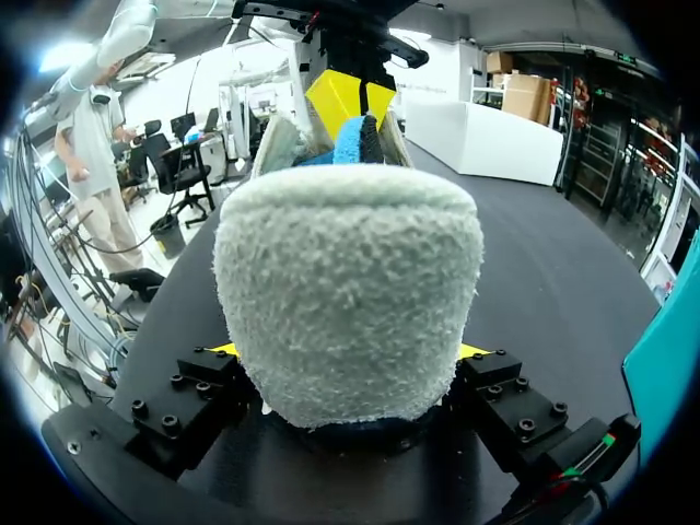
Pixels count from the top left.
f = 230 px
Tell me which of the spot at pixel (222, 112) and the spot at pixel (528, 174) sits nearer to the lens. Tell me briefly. The closer one is the spot at pixel (528, 174).
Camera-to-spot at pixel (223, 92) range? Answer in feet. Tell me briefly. Roughly 4 ft from the viewpoint.
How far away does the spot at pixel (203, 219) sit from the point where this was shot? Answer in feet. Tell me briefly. It's about 6 ft away.
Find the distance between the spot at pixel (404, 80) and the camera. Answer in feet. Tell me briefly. Maybe 10 ft.
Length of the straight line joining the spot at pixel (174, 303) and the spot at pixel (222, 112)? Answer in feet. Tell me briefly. Approximately 7 ft.
